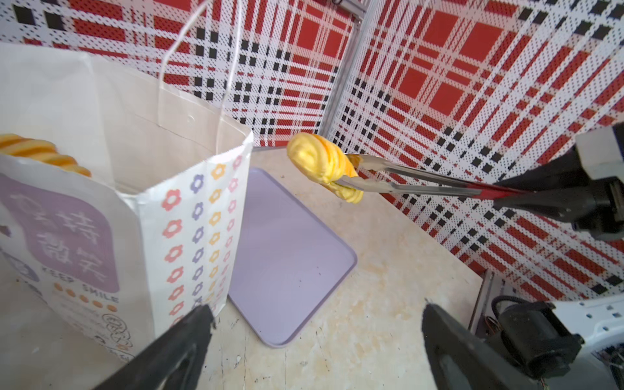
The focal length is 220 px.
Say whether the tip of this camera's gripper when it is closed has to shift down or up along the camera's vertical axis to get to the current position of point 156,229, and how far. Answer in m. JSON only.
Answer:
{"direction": "up", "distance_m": 0.029}

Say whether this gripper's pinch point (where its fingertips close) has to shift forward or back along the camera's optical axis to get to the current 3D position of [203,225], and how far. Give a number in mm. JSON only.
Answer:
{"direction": "forward", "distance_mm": 90}

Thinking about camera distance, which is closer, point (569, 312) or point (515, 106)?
point (569, 312)

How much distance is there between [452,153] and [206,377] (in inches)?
29.54

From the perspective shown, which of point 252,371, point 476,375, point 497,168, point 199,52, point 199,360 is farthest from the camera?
point 497,168

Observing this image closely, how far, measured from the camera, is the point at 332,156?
0.222 metres

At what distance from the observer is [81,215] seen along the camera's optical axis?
13.1cm

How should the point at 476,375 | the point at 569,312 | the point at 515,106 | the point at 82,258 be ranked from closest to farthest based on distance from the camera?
the point at 476,375 → the point at 82,258 → the point at 569,312 → the point at 515,106

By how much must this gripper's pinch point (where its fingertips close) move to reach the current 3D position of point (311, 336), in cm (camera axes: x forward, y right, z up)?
(25.9, -0.7, -16.6)

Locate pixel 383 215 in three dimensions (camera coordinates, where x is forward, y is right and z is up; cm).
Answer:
(68.9, 20.9, -6.6)

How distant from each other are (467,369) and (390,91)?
0.805m

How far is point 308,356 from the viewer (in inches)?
13.02

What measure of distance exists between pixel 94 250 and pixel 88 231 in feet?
0.057

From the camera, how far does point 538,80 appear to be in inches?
20.22

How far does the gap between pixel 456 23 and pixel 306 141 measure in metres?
0.663

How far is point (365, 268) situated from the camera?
0.496 meters

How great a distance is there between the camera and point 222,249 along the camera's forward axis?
237 mm

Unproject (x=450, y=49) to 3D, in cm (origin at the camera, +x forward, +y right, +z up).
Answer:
(61.5, 37.6, 37.8)

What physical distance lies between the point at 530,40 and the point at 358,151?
52.7cm

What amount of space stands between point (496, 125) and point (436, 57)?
24.6 cm

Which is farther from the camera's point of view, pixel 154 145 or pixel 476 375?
pixel 154 145

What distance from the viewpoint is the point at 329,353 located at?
1.130ft

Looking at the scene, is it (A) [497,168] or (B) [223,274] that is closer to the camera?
(B) [223,274]

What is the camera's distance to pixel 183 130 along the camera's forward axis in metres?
0.246

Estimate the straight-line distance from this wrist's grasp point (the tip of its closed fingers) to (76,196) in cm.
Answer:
14.5

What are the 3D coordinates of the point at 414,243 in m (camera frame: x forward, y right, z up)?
(0.635, 0.284, -0.137)

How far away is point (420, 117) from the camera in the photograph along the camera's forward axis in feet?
2.308
